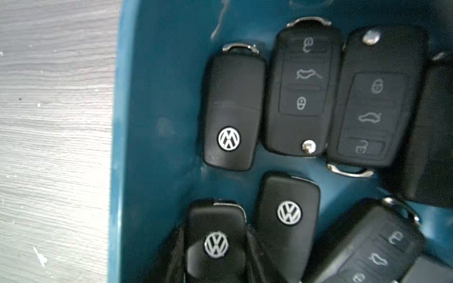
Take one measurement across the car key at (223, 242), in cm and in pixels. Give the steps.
Real size ≈ 3.1 cm
Opposite edges: (184, 242), (247, 242)
Size in pixels = 247 - 184 = 63 px
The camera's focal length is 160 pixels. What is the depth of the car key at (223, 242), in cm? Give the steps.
Depth = focal length · real size / size in pixels = 160 · 3.1 / 63 = 7.9 cm
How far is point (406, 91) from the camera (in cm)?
6.6
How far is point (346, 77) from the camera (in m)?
0.07
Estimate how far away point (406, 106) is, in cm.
6.7
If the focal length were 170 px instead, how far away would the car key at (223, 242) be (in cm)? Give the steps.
Depth = focal length · real size / size in pixels = 170 · 3.1 / 63 = 8.4 cm
